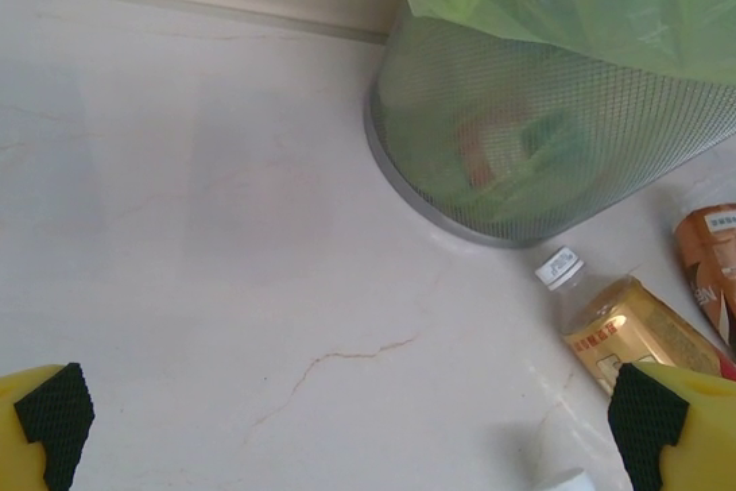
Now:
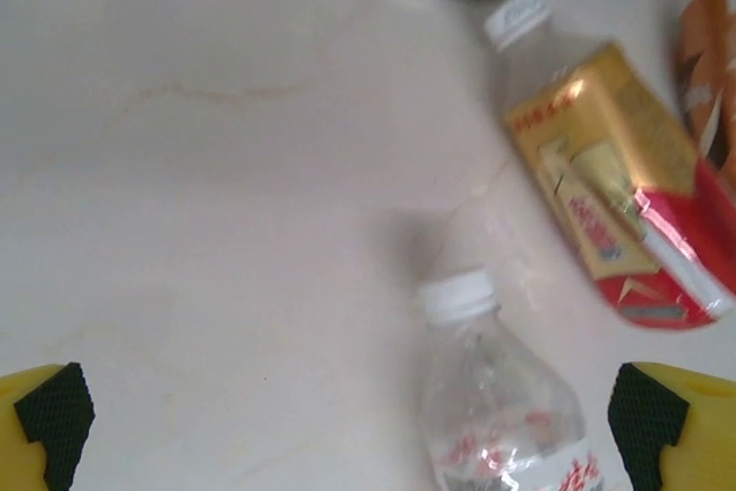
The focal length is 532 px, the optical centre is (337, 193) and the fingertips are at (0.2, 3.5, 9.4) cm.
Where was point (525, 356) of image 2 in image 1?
out of view
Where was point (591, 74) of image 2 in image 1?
[625, 309]
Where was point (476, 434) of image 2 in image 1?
out of view
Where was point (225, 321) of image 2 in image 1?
out of view
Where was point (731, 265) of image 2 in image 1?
out of view
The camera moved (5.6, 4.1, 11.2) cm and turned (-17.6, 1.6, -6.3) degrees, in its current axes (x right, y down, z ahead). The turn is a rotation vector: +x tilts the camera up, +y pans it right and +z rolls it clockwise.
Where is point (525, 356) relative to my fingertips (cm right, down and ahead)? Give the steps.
In image 1: out of view, so can't triangulate
Depth by eye ≈ 22.6 cm
Right of the camera = (x - centre x) × depth / focal length = (525 - 337) × 22.6 / 532 = 8.0 cm
Down from the camera = (y - centre y) × depth / focal length = (356 - 193) × 22.6 / 532 = 6.9 cm
From the fingertips = (right, down, depth) - fingertips = (8.0, 6.9, 22.6) - (0.2, 3.5, 9.4) = (7.8, 3.4, 13.2) cm
Is that point where the fingertips would close? no
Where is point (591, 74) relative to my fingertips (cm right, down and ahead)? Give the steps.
In image 1: (625, 309)
Lens distortion: small
Without the rotation = (625, 309) rotated by (17.6, -1.6, 6.3) degrees = (594, 172)
Shift in y = 172 - 74 = 98 px
Pixels from centre = 172 - 193 = -21 px
Depth = (focal length × move down - pixels from centre × move ahead) / shift = (532 × 4.1 - (-21) × 11.2) / 98 = (2181.2 - (-235.2)) / 98 = 2416.4 / 98 = 24.7 cm
Right of the camera = (x - centre x) × depth / focal length = (591 - 337) × 24.7 / 532 = 11.8 cm
Down from the camera = (y - centre y) × depth / focal length = (74 - 193) × 24.7 / 532 = -5.5 cm
From the fingertips = (right, down, depth) - fingertips = (11.8, -5.5, 24.7) - (0.2, 3.5, 9.4) = (11.6, -9.0, 15.3) cm
Is that point where the fingertips would close? no
